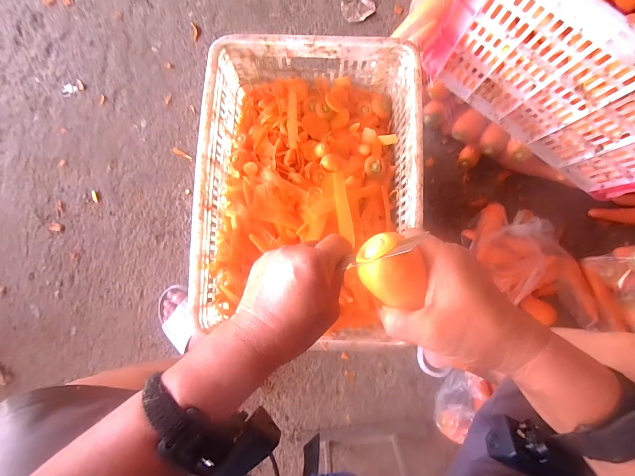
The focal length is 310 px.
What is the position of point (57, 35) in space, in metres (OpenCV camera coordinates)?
(-0.729, -0.569, 0.870)

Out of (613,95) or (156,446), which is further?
(613,95)

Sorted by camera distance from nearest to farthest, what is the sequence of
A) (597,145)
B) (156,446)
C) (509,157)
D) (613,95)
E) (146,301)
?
(156,446)
(613,95)
(597,145)
(509,157)
(146,301)

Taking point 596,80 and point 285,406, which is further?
point 285,406

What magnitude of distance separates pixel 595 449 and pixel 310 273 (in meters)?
0.231

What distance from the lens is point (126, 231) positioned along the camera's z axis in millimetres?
842

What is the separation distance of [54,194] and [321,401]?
93.4 cm

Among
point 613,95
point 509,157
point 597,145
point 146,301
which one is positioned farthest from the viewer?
point 146,301

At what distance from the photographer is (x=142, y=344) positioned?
829 mm

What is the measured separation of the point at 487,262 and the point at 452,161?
0.275 m

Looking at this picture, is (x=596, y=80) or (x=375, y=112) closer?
(x=596, y=80)

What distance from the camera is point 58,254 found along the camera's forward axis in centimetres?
90.2

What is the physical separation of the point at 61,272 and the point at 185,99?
0.616 meters

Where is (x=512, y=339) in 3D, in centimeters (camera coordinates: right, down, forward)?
(14.0, 7.3, 22.2)

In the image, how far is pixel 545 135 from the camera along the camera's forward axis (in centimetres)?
61.4

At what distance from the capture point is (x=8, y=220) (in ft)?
3.062

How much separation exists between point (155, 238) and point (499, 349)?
83.8 centimetres

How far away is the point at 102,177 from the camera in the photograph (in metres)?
0.861

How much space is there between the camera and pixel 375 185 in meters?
0.592

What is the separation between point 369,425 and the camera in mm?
741

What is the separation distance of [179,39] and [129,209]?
482 mm

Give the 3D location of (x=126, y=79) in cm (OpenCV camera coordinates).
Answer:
(-52.7, -43.8, 85.5)

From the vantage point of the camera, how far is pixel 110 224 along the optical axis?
85.9cm
